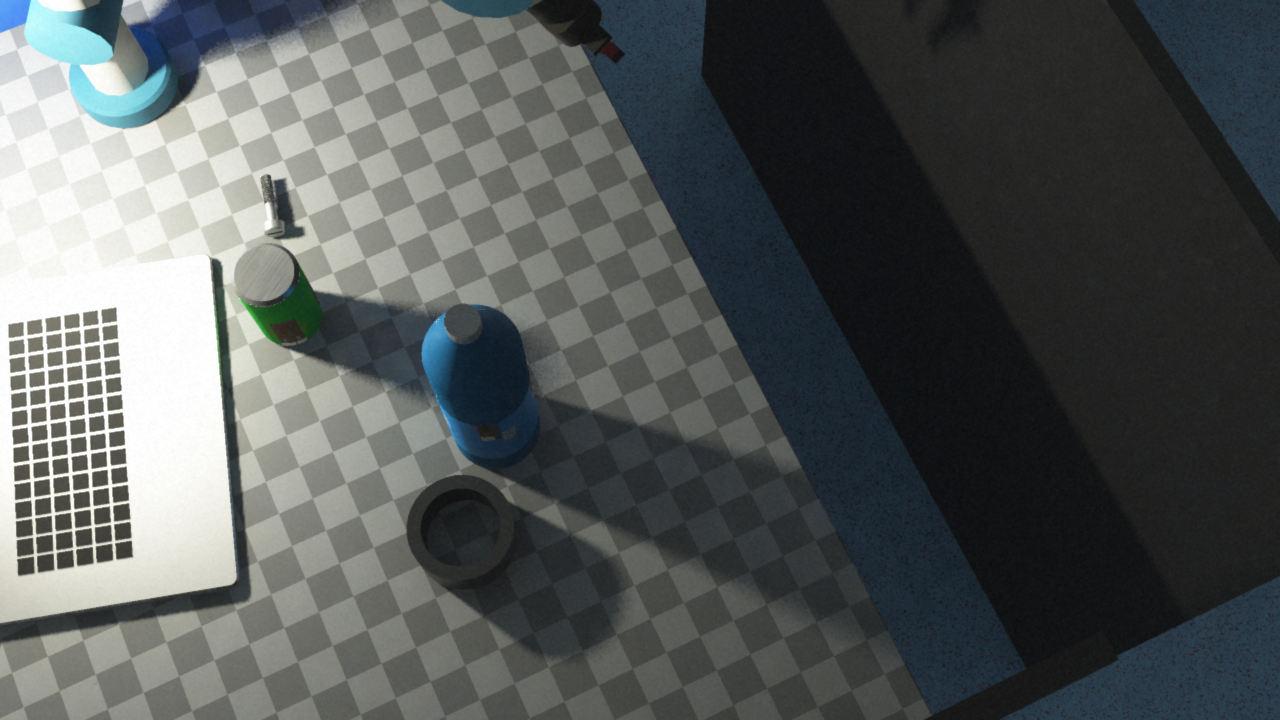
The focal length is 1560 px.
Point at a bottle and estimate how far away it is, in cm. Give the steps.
Position in the image: (482, 384)
Opposite edges: (436, 397), (529, 374)
Size in the image = sqrt((529 - 436)**2 + (397 - 374)**2) = 96 px
Physical size ~ 8.4 cm
Distance = focal length * physical size / size in the image = 1560 * 8.4 / 96 = 136.5 cm
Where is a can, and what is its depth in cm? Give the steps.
Position in the image: (277, 294)
Opposite edges: (248, 311), (306, 277)
Size in the image = sqrt((306 - 248)**2 + (311 - 277)**2) = 67 px
Physical size ~ 6.3 cm
Distance = focal length * physical size / size in the image = 1560 * 6.3 / 67 = 146.7 cm
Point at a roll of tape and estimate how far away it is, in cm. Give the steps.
Position in the image: (447, 496)
Opposite edges: (431, 484), (494, 579)
Size in the image = sqrt((494 - 431)**2 + (579 - 484)**2) = 114 px
Physical size ~ 11.0 cm
Distance = focal length * physical size / size in the image = 1560 * 11.0 / 114 = 150.5 cm
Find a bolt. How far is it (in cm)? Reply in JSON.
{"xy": [271, 209], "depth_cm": 162.7}
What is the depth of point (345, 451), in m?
1.56
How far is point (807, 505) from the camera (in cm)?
154.1
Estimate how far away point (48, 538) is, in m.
1.52
